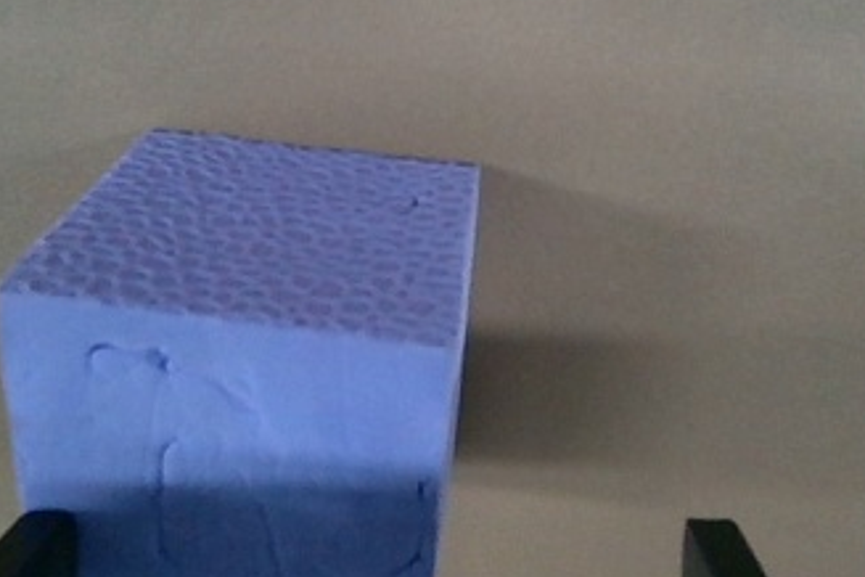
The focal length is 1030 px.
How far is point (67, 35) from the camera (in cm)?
17.5
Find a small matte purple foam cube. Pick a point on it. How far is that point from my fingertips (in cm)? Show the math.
Where the fingertips would meet: pixel (383, 568), depth ≈ 16.4 cm
Small matte purple foam cube: pixel (231, 334), depth ≈ 12.7 cm
Ahead = object depth - fingertip depth = 12.7 - 16.4 = -3.7 cm
Right of the fingertips ≈ -1.6 cm
Down from the fingertips ≈ -4.3 cm
Distance = sqrt(ahead^2 + right^2 + down^2) = sqrt((-3.7)^2 + (-1.6)^2 + (-4.3)^2) = 5.9 cm
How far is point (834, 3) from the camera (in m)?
0.17
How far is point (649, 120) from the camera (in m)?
0.17
